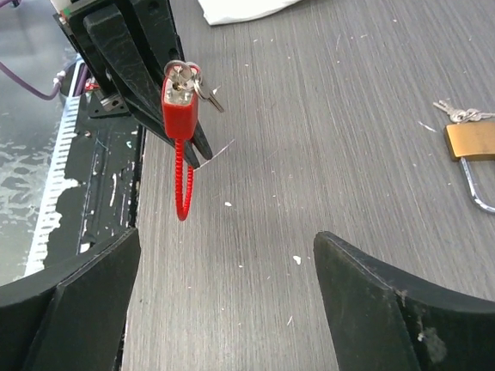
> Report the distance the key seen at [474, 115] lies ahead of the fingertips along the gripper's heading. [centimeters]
26.4 cm
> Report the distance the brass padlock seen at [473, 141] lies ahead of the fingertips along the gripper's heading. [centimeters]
21.7 cm
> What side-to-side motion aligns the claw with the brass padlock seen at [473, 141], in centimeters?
right: 28.4 cm
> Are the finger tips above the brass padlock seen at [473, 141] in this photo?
no
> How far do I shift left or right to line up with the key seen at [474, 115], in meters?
right: 0.307 m
